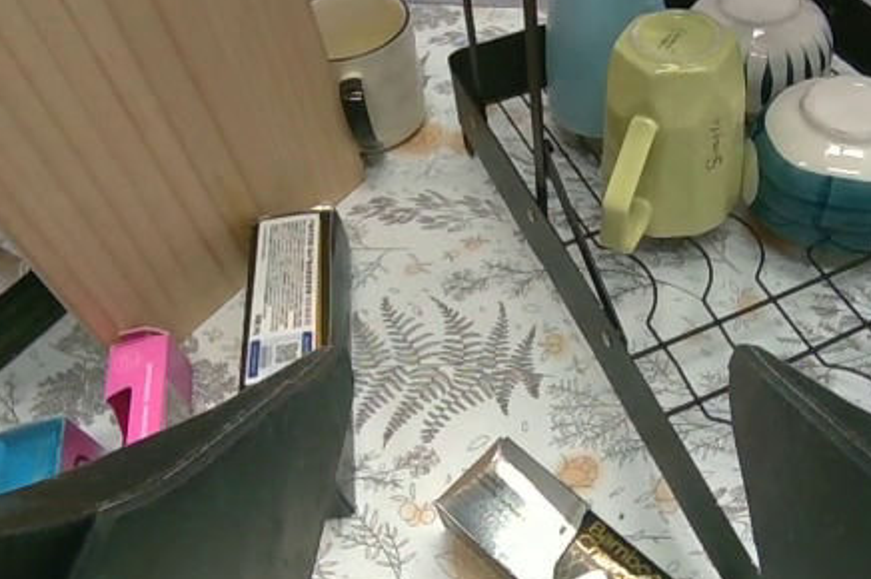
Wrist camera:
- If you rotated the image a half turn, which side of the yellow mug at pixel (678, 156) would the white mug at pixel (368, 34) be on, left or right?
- Right
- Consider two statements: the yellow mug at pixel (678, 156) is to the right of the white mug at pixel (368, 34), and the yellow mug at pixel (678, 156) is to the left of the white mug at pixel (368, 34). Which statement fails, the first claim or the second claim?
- The second claim
